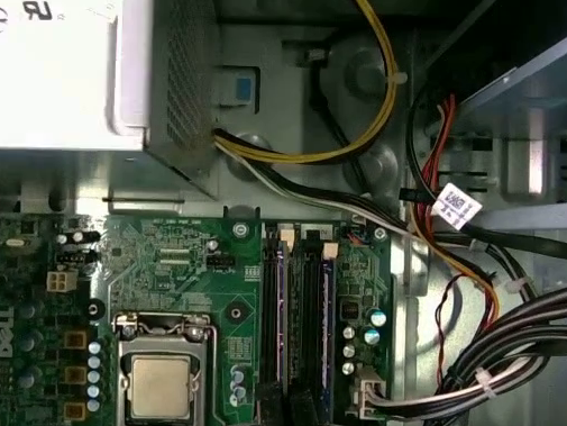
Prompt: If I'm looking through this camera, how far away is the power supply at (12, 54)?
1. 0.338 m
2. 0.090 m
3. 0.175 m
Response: 2

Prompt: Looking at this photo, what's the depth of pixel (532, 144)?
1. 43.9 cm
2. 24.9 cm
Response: 2

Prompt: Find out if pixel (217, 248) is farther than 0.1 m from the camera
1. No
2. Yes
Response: 2

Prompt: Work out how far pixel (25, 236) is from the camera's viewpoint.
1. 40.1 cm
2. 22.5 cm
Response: 2

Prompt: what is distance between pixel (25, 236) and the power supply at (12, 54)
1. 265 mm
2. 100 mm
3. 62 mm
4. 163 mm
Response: 4

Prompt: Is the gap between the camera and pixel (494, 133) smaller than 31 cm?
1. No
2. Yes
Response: 2

